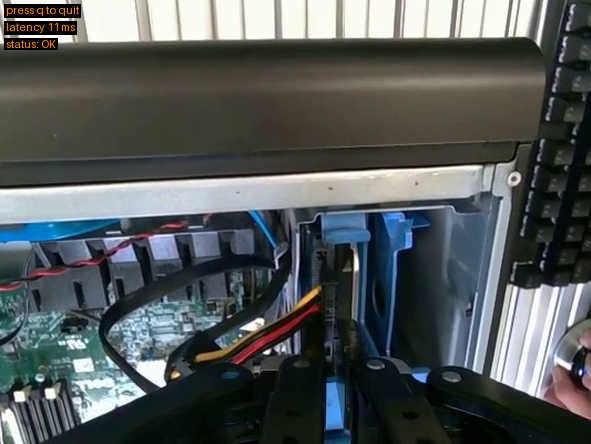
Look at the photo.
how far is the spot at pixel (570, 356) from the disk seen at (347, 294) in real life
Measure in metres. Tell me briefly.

0.337 meters

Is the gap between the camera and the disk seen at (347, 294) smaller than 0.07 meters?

nope

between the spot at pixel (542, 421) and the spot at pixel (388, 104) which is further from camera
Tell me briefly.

It's the spot at pixel (388, 104).

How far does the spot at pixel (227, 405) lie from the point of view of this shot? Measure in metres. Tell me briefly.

I'd estimate 0.097 meters.

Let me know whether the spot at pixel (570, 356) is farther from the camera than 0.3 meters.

yep

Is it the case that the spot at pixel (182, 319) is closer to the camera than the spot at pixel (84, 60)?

nope

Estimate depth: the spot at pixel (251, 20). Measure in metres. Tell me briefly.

Around 0.271 meters.

